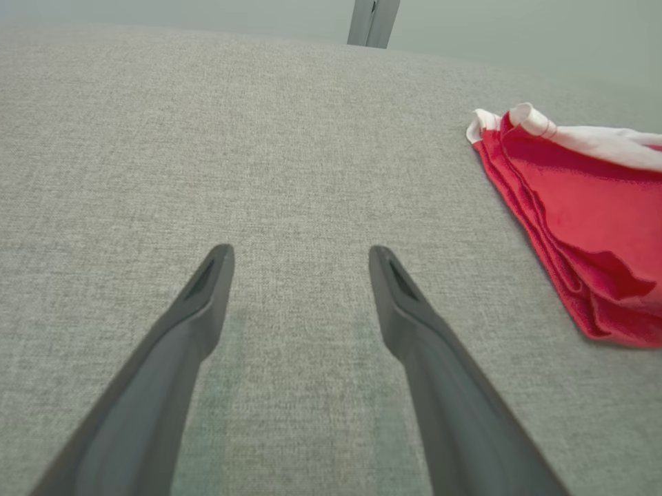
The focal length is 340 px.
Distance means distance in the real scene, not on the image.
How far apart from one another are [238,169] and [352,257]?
0.240ft

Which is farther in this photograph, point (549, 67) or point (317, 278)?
point (549, 67)

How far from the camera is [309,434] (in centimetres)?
10.7

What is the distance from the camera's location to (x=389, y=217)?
0.543ft

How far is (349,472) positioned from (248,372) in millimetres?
43

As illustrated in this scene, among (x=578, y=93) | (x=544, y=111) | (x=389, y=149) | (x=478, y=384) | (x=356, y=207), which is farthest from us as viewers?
(x=578, y=93)

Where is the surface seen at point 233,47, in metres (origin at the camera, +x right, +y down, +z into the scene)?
(-0.080, -0.166, 0.264)

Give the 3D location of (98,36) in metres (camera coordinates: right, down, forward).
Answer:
(-0.189, -0.174, 0.244)

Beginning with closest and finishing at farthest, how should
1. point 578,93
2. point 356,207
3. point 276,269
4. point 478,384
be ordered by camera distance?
point 478,384
point 276,269
point 356,207
point 578,93

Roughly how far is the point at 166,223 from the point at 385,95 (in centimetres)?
18.0

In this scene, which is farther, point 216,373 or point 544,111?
point 544,111

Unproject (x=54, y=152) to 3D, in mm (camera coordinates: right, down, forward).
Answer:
(-139, -48, 151)

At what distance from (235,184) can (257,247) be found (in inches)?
1.55

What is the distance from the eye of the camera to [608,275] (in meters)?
0.154

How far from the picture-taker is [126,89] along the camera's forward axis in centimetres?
19.4

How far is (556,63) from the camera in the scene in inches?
26.11

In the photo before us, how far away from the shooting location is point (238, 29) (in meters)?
0.533

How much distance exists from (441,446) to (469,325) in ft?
0.272

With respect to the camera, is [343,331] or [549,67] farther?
[549,67]

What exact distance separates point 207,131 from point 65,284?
0.353ft

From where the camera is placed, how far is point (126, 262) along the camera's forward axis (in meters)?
0.124

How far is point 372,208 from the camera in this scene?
167mm

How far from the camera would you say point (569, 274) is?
161 mm
